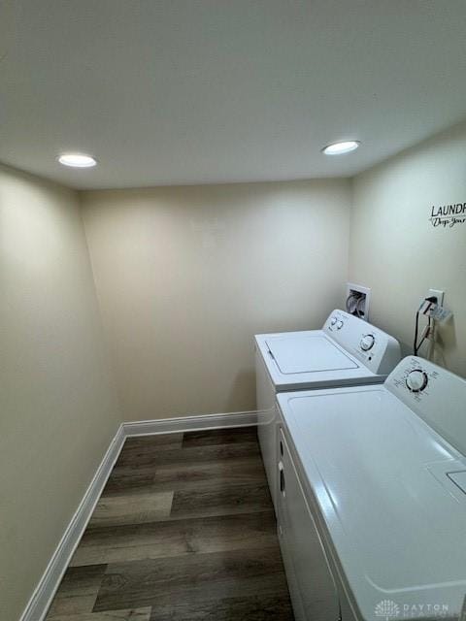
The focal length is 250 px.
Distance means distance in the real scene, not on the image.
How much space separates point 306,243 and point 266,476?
1753 mm

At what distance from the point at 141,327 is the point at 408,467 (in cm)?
185

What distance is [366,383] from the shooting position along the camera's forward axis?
127 centimetres

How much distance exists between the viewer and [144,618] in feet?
3.78

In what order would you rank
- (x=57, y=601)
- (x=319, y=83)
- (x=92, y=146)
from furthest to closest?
(x=57, y=601) > (x=92, y=146) > (x=319, y=83)

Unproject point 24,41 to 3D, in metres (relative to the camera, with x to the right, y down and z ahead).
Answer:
(-0.42, -0.55, 0.51)

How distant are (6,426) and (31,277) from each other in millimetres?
707

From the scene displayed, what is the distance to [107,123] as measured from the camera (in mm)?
853

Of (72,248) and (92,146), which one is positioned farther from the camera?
(72,248)

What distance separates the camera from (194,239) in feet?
6.23

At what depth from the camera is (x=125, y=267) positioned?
193 centimetres

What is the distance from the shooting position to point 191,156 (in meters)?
1.23

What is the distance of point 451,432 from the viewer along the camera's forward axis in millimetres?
876

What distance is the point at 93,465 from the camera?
69.5 inches

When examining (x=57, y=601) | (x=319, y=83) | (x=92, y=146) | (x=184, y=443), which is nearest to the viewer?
(x=319, y=83)

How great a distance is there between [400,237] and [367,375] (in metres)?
0.78

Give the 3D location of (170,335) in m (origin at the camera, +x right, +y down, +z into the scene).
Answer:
(-0.52, 0.21, 2.09)

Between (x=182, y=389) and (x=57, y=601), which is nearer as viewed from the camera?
(x=57, y=601)

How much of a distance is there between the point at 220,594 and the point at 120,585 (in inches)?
20.2

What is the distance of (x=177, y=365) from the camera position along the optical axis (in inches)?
85.1

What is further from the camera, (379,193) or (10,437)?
(379,193)

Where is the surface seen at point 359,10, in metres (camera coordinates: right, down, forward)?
(0.24, -0.58, 0.48)

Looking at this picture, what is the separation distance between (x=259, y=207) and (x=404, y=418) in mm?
1559
